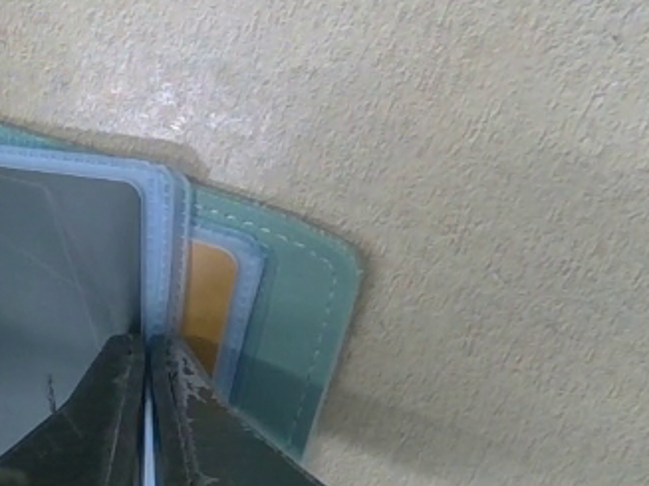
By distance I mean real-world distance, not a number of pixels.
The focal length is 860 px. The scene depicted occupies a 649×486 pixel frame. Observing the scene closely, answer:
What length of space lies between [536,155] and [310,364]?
50 millimetres

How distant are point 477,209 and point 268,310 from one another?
1.48 inches

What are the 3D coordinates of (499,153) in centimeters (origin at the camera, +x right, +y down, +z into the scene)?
(2.4, -1.3, 13.0)

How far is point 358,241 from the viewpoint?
5.51 inches

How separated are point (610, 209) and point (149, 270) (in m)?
0.071

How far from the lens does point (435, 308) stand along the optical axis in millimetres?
142

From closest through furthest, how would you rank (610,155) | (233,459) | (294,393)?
(233,459)
(610,155)
(294,393)

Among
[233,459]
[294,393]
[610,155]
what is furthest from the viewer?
[294,393]

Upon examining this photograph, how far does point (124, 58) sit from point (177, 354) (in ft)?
0.158

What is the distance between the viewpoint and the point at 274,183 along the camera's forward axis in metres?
0.139

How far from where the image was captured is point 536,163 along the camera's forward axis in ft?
0.425

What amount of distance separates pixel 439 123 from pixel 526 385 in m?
0.044

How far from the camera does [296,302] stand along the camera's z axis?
14.5 centimetres

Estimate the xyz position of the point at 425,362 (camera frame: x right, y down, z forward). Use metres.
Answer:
(0.016, 0.019, 0.146)

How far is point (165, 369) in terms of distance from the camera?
0.122 metres

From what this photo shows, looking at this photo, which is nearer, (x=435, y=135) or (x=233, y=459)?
(x=233, y=459)

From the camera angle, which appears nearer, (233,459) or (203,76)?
(233,459)

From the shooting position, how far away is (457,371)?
0.145 metres

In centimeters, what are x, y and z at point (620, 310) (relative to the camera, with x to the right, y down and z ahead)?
(4.2, 1.0, 13.6)

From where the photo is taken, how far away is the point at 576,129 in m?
0.127

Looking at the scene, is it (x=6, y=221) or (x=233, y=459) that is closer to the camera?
(x=233, y=459)

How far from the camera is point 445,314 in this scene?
0.465 feet
